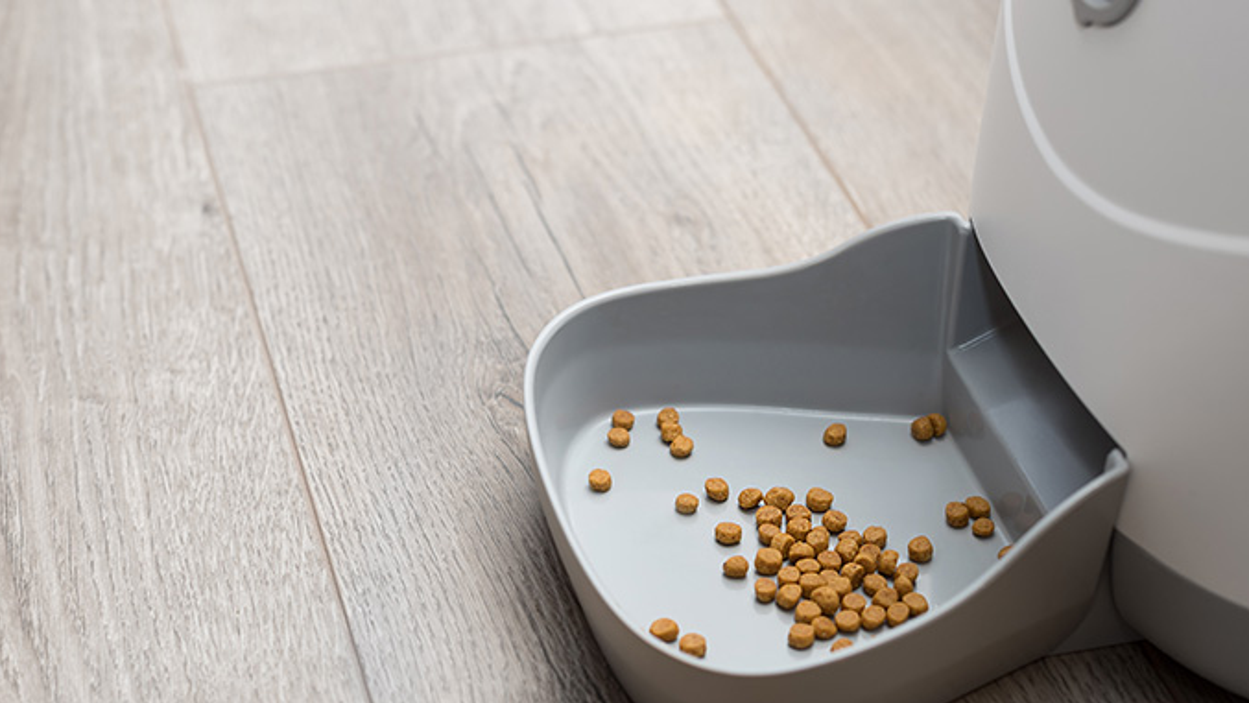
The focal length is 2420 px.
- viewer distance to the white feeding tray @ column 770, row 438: 737 mm.
